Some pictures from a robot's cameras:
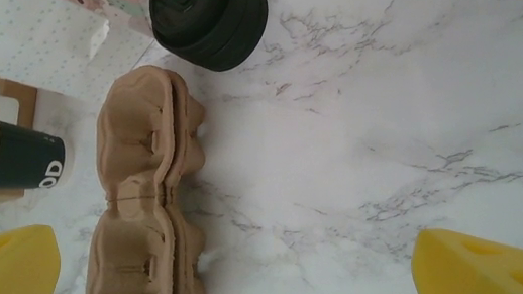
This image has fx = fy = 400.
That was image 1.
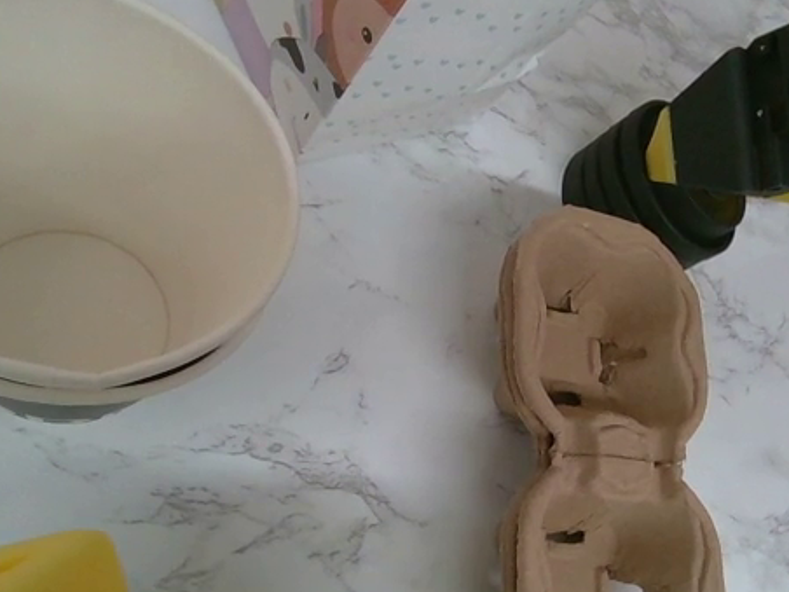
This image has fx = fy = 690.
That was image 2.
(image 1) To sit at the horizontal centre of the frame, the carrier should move right.
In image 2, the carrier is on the right.
